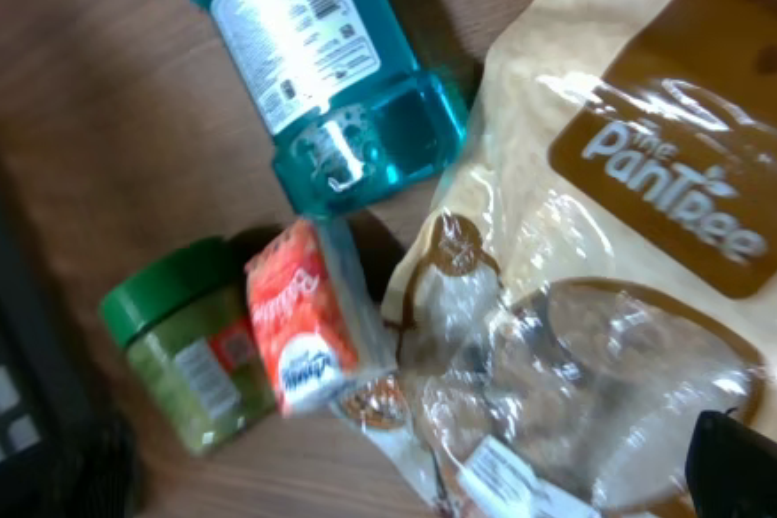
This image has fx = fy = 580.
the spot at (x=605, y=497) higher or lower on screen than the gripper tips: lower
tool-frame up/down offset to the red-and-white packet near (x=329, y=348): down by 64 mm
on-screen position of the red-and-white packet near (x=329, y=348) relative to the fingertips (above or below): above
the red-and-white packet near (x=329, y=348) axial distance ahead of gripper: 110 mm
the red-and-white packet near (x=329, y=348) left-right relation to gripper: left
